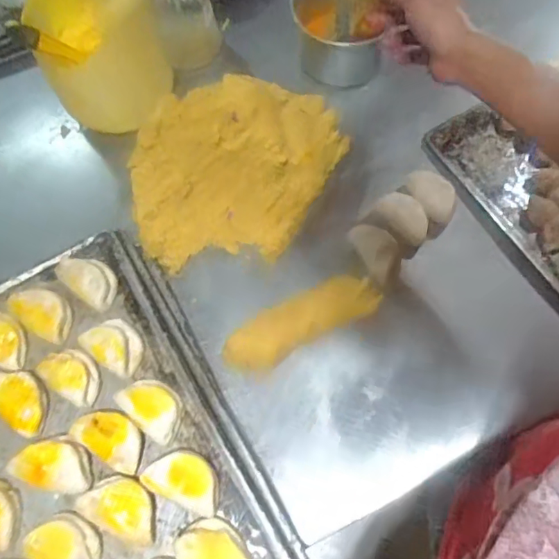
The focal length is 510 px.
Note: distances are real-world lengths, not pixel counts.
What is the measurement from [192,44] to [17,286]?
0.374m

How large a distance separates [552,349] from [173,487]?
1.336 ft

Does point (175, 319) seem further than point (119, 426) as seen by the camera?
Yes

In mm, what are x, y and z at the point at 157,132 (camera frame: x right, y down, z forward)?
(-143, -172, 589)

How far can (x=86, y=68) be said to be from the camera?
0.594 metres

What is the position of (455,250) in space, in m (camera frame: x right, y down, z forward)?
(0.201, -0.034, 0.578)

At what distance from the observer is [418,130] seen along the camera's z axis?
0.653m

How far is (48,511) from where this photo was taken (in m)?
0.471

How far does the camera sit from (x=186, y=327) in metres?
0.561

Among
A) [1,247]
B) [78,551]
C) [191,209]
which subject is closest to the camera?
[78,551]

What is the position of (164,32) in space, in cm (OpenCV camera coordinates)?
(-14.3, -30.8, 63.2)

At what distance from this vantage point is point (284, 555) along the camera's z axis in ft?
1.455

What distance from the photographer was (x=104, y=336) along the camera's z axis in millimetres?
509

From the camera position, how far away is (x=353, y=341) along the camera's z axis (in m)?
0.538

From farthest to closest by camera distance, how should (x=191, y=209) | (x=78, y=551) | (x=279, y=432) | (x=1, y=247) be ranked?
(x=1, y=247)
(x=191, y=209)
(x=279, y=432)
(x=78, y=551)

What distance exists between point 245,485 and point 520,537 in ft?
0.765

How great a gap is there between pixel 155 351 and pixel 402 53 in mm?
452

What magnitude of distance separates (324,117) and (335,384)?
32.4 cm

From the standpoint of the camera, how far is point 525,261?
572 mm

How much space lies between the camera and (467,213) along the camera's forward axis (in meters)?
0.587

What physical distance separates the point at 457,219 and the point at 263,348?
0.883 feet

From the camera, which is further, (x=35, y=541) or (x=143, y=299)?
(x=143, y=299)
